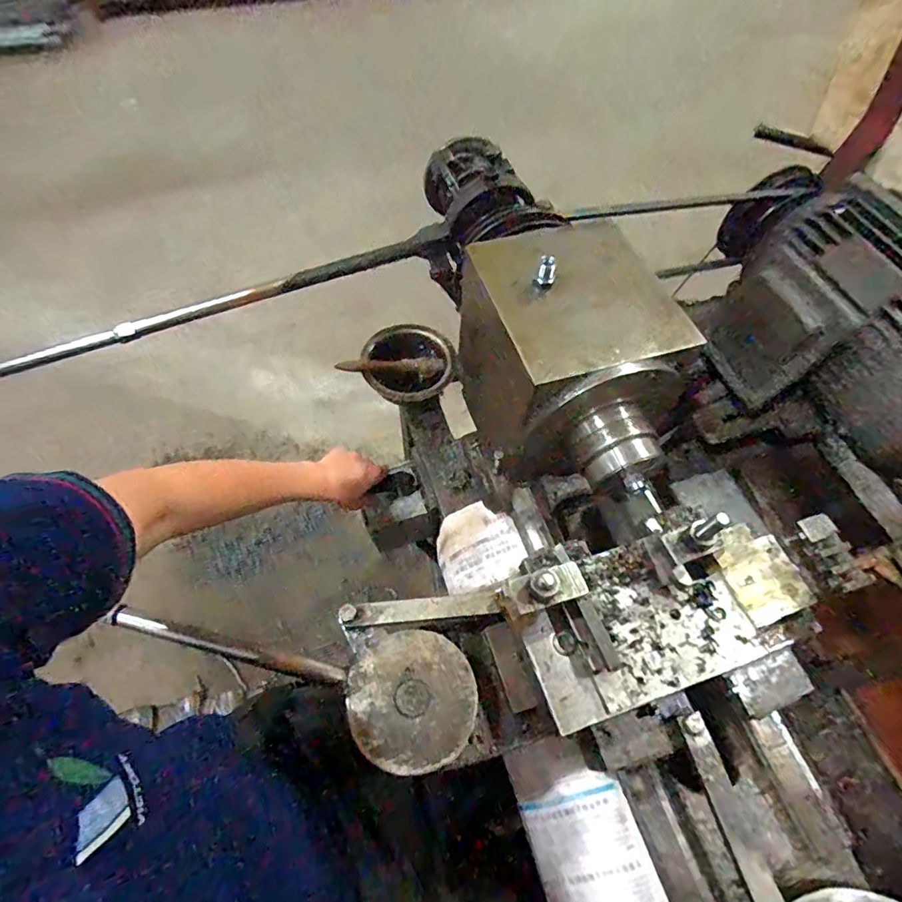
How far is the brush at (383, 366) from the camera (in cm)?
69.3
